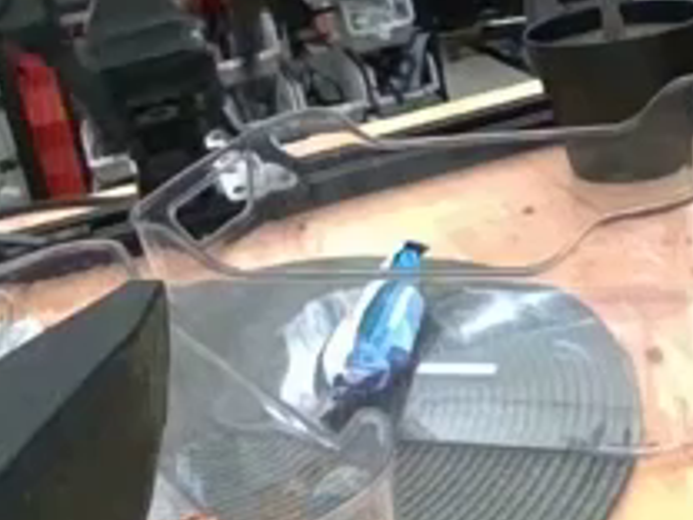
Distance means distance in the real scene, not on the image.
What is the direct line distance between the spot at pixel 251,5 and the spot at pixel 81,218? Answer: Approximately 0.375 m.
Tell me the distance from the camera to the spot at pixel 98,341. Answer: 0.089 m.
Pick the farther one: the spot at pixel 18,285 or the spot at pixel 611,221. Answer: The spot at pixel 18,285 is the farther one.
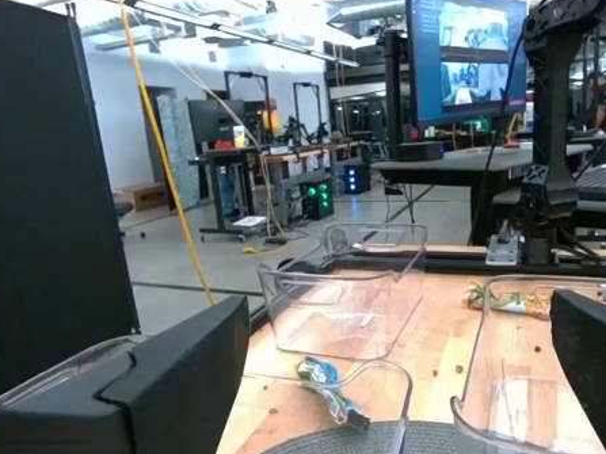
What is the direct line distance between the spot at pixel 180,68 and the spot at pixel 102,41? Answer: Approximately 0.870 m.
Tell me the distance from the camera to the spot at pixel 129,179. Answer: 5.562 m.
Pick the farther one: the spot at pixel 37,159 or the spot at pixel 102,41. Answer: The spot at pixel 102,41 is the farther one.
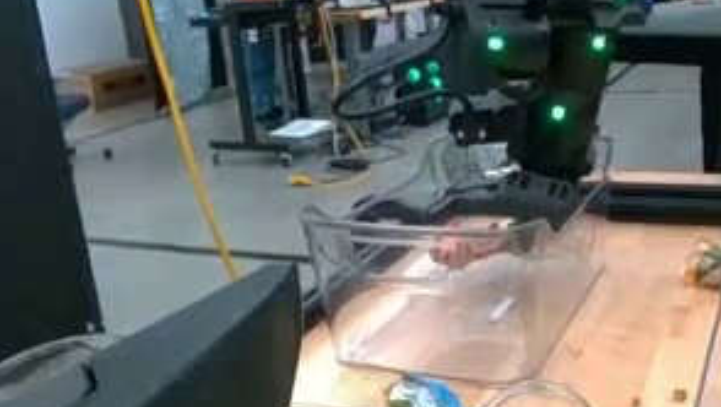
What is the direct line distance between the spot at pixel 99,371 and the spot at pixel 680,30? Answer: Approximately 1.146 m.
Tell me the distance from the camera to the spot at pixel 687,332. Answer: 0.524 m.
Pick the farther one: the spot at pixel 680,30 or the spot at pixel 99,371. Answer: The spot at pixel 680,30 is the farther one.
